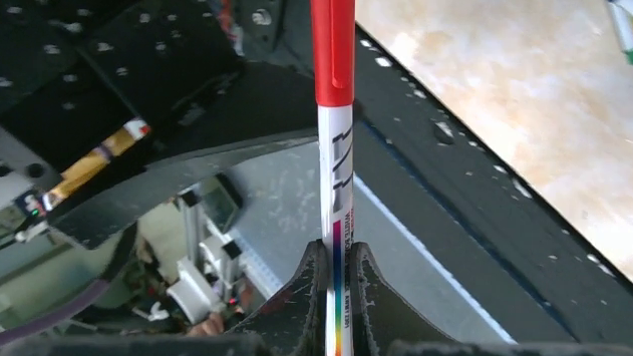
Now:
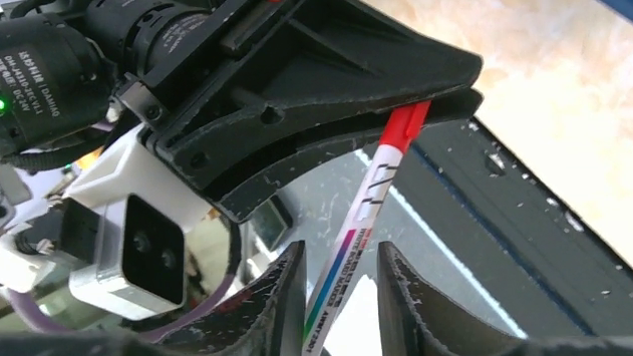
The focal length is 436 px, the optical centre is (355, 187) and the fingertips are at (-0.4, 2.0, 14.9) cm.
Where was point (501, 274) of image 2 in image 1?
[452, 244]
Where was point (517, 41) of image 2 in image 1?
[460, 1]
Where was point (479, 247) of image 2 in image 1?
[430, 218]
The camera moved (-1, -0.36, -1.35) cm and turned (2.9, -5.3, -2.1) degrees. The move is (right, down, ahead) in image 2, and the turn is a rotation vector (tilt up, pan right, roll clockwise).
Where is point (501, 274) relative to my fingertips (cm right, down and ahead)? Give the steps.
Same point in image 1: (452, 244)
Lens distortion: small
With the camera's turn undone = (452, 244) rotated by (-2.9, 5.3, 2.1) degrees = (494, 273)
Parallax in x = 494 - 501 = -7 px, too small to triangulate
Estimated depth ≈ 34.2 cm
Right of the camera = (x - centre x) · depth / focal length = (501 - 355) · 34.2 / 436 = 11.5 cm
Down from the camera = (y - centre y) · depth / focal length = (274 - 187) · 34.2 / 436 = 6.8 cm
From the fingertips = (right, down, depth) - fingertips = (11.5, 6.8, 34.2) - (-0.4, 2.0, 14.9) = (11.9, 4.8, 19.3) cm
Between the fingers? no
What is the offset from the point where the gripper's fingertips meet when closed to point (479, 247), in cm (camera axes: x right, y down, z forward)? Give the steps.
Same point in image 1: (430, 218)
Lens distortion: small
With the camera's turn undone = (430, 218) rotated by (-2.9, 5.3, 2.1) degrees = (471, 245)
Parallax in x = 471 - 479 = -8 px, too small to triangulate
Estimated depth ≈ 34.7 cm
Right of the camera = (x - centre x) · depth / focal length = (479 - 355) · 34.7 / 436 = 9.9 cm
Down from the camera = (y - centre y) · depth / focal length = (247 - 187) · 34.7 / 436 = 4.8 cm
From the fingertips = (right, down, depth) - fingertips = (9.9, 4.8, 34.7) - (-0.4, 2.0, 14.9) = (10.3, 2.8, 19.8) cm
Between the fingers? no
